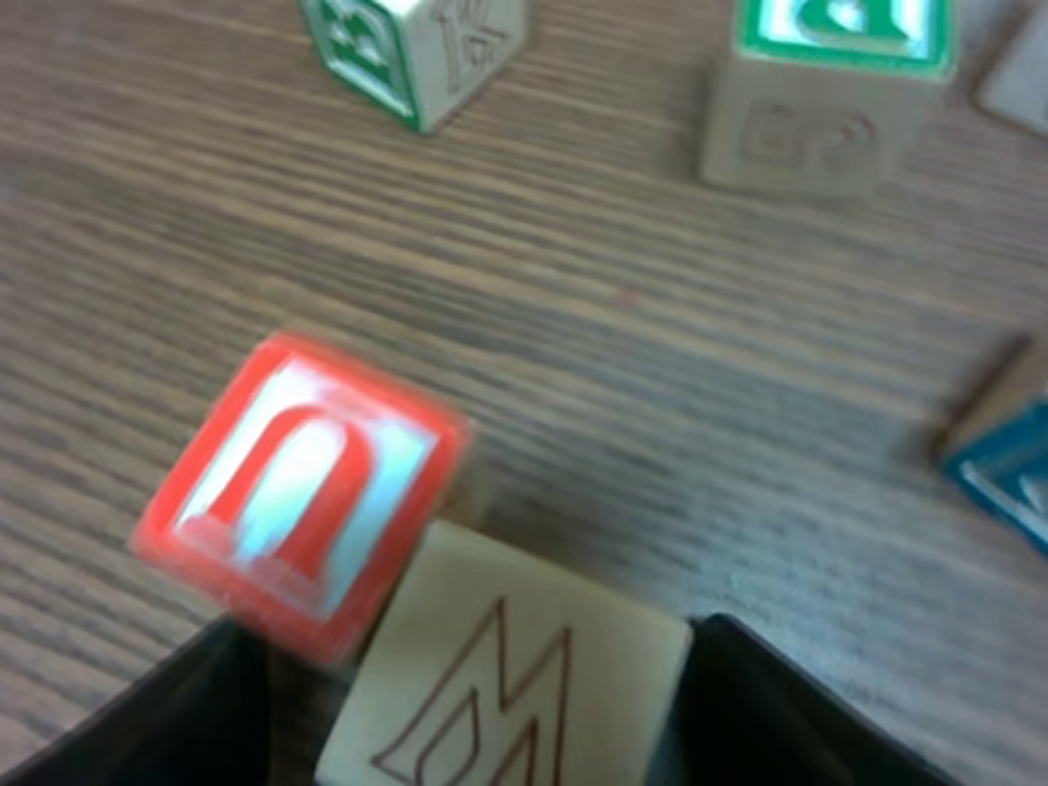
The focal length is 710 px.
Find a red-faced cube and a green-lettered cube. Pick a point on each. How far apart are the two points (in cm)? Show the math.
Red-faced cube: at (293, 503), depth ~ 8.0 cm
Green-lettered cube: at (837, 66), depth ~ 9.9 cm
Gap across the image ~ 9.2 cm
Depth gap = 9.9 - 8.0 = 1.9 cm
Distance = sqrt(gap across the image**2 + depth gap**2) = sqrt(9.2**2 + 1.9**2) = 9.4 cm
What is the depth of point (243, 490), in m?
0.081
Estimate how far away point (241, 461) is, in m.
0.083
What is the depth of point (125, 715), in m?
0.065
